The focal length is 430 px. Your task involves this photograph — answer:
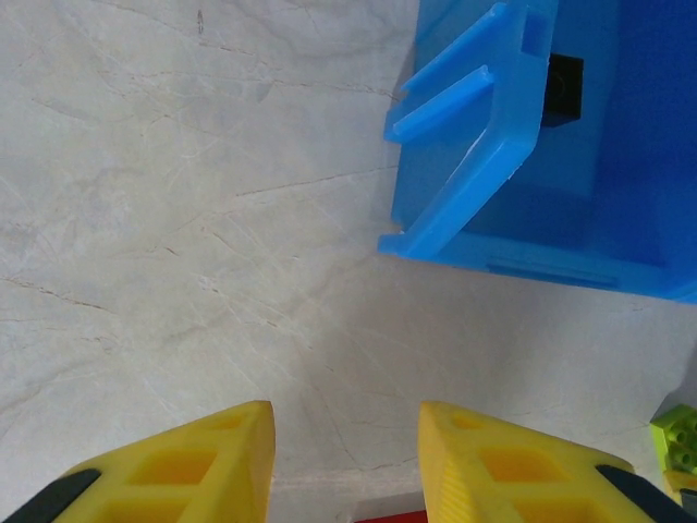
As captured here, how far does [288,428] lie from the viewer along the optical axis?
0.221 m

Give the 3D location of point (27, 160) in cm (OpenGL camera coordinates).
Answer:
(-13.6, 4.4, -18.3)

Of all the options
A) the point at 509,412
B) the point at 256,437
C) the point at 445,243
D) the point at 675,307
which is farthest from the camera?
the point at 675,307

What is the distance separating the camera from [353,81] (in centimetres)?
21.9

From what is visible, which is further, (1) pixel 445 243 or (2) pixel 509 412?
(2) pixel 509 412

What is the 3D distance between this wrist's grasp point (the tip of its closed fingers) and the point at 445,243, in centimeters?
9.3

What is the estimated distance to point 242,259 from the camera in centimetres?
21.0

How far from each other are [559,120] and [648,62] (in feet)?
0.214

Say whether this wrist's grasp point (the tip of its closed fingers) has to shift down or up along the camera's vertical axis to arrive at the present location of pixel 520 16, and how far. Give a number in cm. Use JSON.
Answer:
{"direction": "up", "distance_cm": 10.5}

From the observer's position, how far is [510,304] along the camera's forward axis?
0.252 m

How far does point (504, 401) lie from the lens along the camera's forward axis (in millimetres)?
255

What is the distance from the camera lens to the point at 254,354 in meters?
0.214

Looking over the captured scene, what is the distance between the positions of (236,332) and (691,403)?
31.4cm

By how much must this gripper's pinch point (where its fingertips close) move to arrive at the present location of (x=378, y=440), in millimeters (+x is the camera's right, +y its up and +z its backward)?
(19, -63, -142)

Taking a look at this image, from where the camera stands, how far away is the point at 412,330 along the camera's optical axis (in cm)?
23.6

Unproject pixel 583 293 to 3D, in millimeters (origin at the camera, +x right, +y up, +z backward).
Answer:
(150, -19, -265)

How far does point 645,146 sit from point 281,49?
201 millimetres

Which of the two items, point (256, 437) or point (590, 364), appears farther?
point (590, 364)

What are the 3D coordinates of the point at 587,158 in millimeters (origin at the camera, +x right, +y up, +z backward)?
(149, 63, -258)

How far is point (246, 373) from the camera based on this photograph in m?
0.213

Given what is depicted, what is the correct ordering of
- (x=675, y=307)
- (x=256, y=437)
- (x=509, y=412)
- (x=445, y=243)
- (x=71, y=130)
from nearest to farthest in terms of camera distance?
1. (x=256, y=437)
2. (x=445, y=243)
3. (x=71, y=130)
4. (x=509, y=412)
5. (x=675, y=307)

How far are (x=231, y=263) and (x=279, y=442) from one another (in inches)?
3.78

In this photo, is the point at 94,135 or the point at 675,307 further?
the point at 675,307

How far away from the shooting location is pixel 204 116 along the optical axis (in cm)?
20.1

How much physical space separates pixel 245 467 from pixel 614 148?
27.2cm

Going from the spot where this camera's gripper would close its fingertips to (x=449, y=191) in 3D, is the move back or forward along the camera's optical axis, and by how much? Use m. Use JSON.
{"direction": "forward", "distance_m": 0.053}

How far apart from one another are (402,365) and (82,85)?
20.6cm
